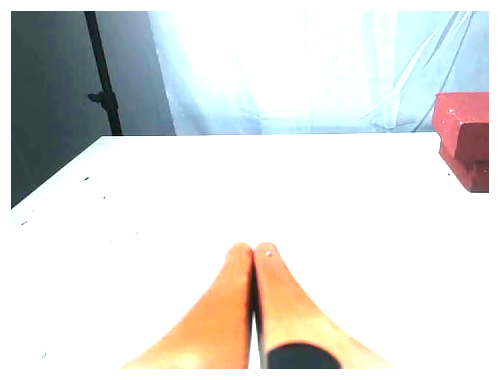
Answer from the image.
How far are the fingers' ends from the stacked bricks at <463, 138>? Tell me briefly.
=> My estimate: 0.436 meters.
